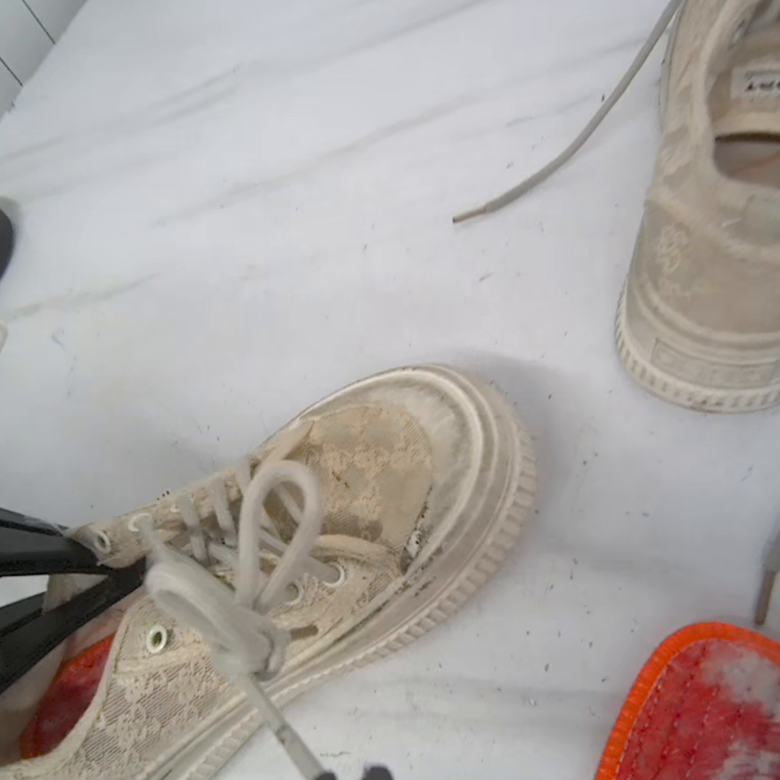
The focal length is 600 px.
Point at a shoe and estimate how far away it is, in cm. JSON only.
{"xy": [379, 507], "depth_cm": 23.3}
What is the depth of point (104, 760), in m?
0.219
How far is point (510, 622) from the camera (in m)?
0.247
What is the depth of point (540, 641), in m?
0.241
